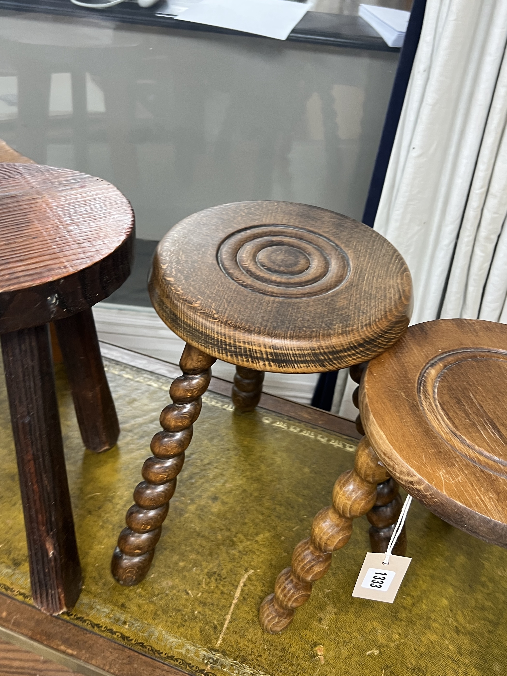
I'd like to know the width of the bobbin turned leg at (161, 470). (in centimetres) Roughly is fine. 4
